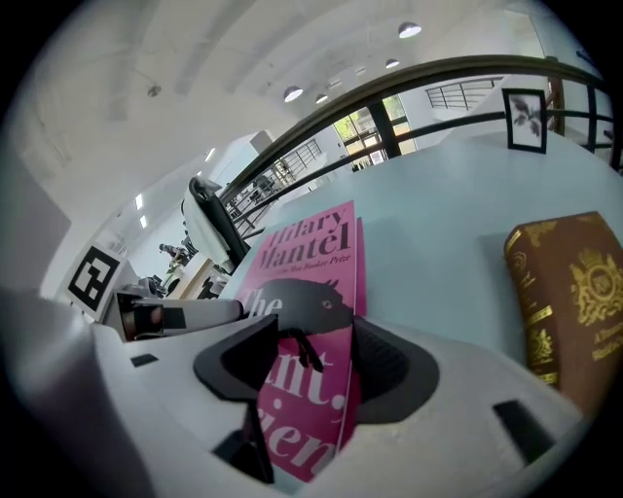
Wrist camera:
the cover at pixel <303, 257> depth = 14.7 centimetres.
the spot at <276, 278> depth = 14.8 centimetres.
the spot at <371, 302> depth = 17.0 centimetres.
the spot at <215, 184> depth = 78.6 centimetres.
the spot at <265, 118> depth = 397.6 centimetres.
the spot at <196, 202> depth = 63.2 centimetres.
